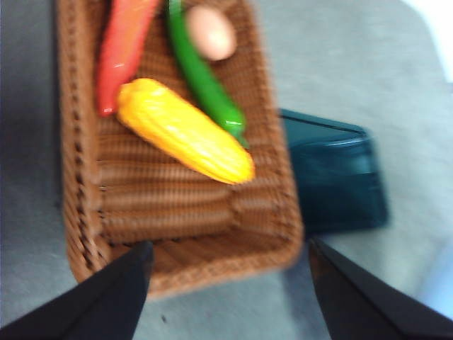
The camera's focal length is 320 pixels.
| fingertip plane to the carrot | 17.9 cm |
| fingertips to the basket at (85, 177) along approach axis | 8.5 cm |
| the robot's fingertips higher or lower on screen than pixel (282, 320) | higher |
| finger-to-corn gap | 15.9 cm |
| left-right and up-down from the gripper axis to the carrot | left by 9.0 cm, then up by 7.1 cm |
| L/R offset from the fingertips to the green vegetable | left by 2.7 cm |
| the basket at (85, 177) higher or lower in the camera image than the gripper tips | higher |
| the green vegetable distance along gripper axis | 22.9 cm |
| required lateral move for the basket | left |
